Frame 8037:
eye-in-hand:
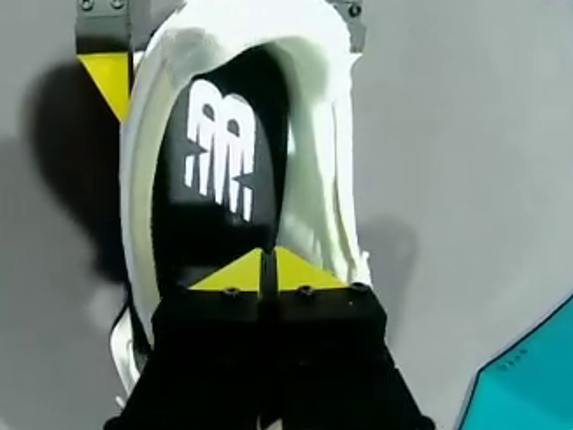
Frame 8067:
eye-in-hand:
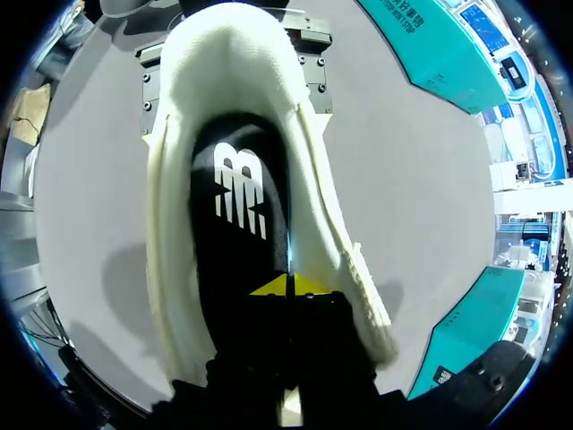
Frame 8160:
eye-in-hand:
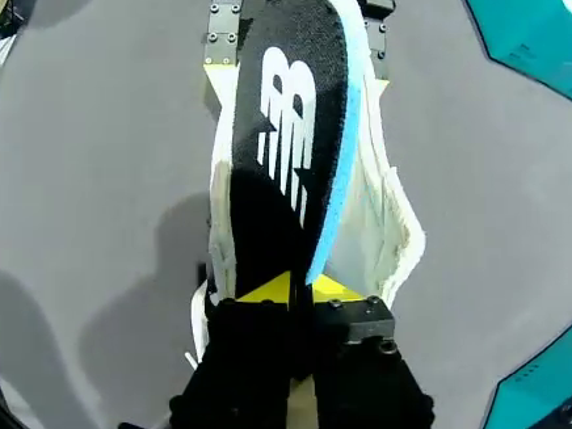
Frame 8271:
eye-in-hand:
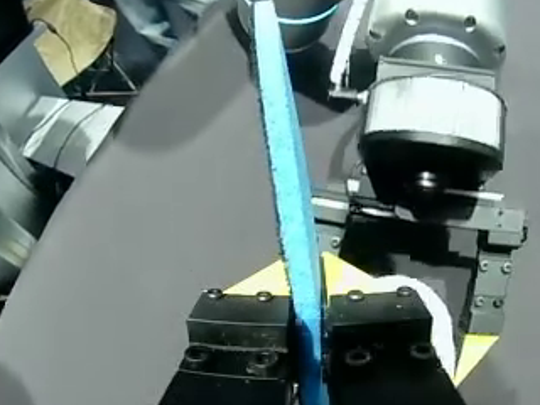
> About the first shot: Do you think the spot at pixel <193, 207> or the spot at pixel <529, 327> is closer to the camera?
the spot at pixel <193, 207>
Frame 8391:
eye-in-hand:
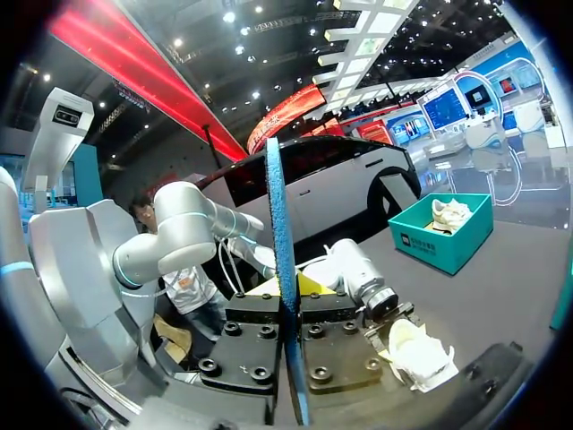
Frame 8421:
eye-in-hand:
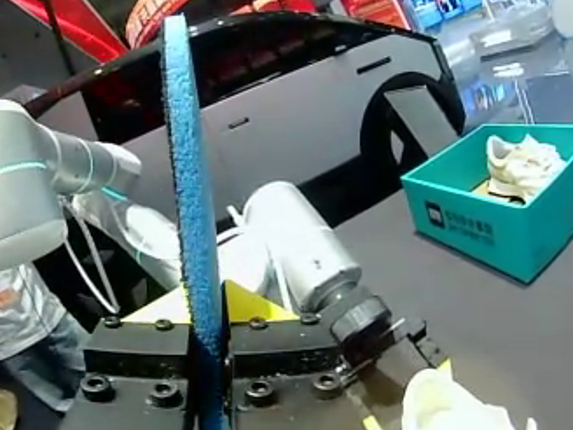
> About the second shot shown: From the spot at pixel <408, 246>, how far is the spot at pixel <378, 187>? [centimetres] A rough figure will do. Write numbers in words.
eight centimetres
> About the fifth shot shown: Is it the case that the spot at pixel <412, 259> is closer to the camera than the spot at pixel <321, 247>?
yep
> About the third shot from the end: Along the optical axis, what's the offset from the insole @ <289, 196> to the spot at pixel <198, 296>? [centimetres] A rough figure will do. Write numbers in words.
eighteen centimetres
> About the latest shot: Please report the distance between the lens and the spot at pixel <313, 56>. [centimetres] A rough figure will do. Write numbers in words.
two hundred sixty-five centimetres
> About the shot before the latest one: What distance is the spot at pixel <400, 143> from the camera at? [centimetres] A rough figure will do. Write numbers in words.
six hundred thirty-one centimetres
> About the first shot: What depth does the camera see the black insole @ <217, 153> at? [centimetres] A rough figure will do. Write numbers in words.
fifteen centimetres
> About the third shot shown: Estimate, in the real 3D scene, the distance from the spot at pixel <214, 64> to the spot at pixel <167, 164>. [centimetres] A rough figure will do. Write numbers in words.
eight centimetres
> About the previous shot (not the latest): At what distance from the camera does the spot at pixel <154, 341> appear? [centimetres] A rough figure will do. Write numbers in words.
sixty-three centimetres
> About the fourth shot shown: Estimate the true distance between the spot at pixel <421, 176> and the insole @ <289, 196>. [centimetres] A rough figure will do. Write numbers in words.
eight centimetres
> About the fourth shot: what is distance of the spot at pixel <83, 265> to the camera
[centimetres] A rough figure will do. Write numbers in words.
thirty-two centimetres
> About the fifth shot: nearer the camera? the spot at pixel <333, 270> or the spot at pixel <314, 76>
the spot at pixel <333, 270>
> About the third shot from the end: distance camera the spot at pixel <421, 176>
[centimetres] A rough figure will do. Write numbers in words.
fifteen centimetres
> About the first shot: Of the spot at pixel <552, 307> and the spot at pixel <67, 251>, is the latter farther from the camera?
nope
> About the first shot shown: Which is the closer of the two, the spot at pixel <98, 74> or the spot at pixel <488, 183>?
the spot at pixel <98, 74>
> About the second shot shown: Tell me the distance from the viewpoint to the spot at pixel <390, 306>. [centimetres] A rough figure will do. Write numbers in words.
eighteen centimetres
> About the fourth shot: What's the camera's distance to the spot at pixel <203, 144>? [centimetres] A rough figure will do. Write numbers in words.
thirty-six centimetres
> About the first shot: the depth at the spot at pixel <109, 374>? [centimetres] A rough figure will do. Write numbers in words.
twenty centimetres
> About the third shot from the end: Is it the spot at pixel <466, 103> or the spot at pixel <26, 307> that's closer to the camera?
the spot at pixel <466, 103>
